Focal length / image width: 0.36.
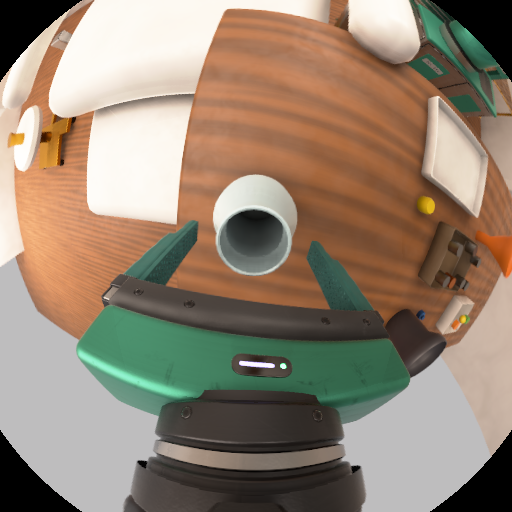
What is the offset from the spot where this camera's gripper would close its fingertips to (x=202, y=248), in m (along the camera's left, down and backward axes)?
(0.085, 0.006, -0.087)

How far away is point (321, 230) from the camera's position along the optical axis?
0.915 feet

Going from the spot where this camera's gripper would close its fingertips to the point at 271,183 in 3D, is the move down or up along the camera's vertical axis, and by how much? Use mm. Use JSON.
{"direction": "up", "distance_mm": 34}

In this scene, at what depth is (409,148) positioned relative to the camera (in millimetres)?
208

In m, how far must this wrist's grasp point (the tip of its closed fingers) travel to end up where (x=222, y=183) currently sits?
0.107

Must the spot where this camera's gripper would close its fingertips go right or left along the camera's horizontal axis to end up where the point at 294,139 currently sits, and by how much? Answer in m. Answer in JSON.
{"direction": "right", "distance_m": 0.056}

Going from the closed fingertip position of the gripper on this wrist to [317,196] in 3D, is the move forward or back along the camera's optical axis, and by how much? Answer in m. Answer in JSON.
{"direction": "forward", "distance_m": 0.049}

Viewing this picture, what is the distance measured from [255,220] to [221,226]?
18.0 centimetres

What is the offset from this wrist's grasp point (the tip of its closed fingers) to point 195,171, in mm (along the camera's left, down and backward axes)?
(86, -105, -35)

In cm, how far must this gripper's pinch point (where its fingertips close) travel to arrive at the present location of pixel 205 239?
11.2

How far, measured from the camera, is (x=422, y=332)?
0.897 feet

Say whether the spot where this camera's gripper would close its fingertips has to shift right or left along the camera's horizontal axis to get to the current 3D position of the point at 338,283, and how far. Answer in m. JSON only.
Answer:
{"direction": "right", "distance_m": 0.065}

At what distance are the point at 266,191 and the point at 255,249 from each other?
2.62 inches

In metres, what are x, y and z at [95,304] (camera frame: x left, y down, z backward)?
(1.713, 0.518, -1.424)

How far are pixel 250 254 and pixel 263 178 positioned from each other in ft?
0.209

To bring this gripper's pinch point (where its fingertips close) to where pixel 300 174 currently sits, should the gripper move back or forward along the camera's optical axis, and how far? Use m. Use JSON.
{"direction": "forward", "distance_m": 0.036}

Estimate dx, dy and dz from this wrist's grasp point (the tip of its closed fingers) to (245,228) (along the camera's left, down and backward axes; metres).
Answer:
(0.011, -0.016, -0.017)

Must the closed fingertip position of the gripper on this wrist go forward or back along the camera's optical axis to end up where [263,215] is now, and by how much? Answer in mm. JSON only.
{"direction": "forward", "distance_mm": 60}

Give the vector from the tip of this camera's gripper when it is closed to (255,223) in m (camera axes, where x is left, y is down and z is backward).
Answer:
(-0.001, -0.027, -0.046)

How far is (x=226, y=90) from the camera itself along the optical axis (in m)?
0.189
